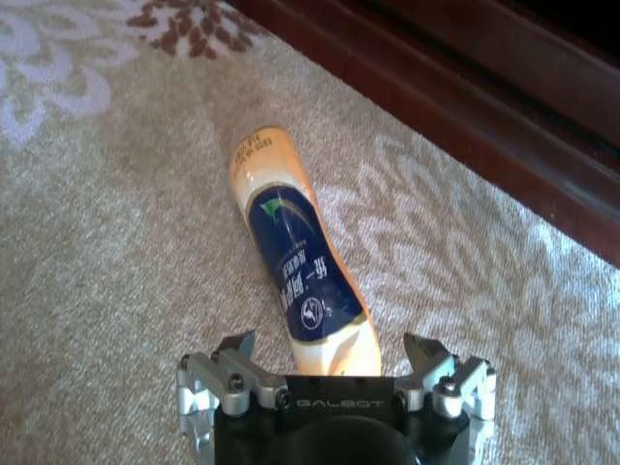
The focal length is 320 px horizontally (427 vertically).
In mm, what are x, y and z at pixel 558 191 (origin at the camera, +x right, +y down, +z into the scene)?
(261, -35, 333)

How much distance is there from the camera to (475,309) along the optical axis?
0.965ft

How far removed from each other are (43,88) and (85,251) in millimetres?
176

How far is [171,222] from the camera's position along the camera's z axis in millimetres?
292

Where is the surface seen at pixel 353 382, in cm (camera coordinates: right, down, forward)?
(1.7, 4.7, 13.4)

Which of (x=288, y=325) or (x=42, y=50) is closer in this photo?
(x=288, y=325)

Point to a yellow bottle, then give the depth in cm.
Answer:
[305,277], 22.5 cm

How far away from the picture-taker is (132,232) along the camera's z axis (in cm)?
28.3

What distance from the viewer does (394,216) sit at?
0.327 metres

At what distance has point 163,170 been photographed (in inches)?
12.39

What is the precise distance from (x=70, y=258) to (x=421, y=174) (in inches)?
13.72

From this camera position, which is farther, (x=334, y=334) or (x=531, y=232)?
(x=531, y=232)

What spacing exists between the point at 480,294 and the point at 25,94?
1.617ft

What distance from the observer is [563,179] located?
0.326 m

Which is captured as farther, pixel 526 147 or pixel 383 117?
pixel 383 117

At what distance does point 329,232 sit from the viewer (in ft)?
1.015

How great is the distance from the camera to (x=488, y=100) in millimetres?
332

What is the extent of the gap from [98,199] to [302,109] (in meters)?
0.224
